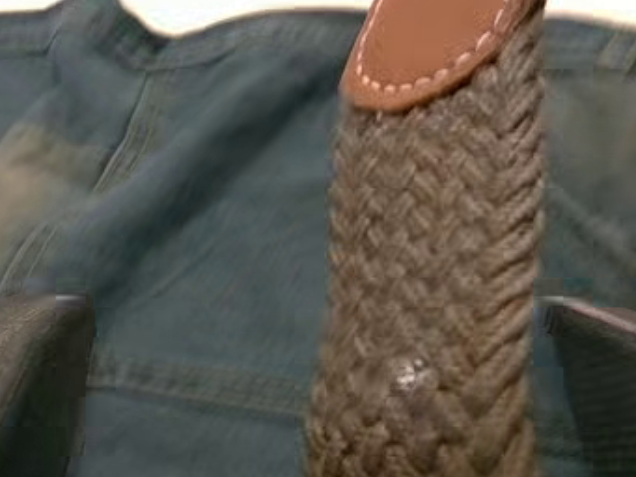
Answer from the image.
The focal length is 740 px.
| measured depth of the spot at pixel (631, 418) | 3.1 inches |
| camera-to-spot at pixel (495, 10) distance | 4.4 inches |
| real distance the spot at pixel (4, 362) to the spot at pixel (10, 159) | 10.5 inches |
